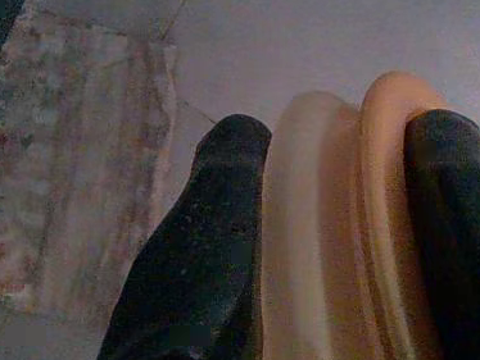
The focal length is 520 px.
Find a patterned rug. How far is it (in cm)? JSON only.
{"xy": [54, 213], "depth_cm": 72.2}
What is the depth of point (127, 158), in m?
0.707
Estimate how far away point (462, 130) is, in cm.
8.3
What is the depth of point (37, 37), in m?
0.693
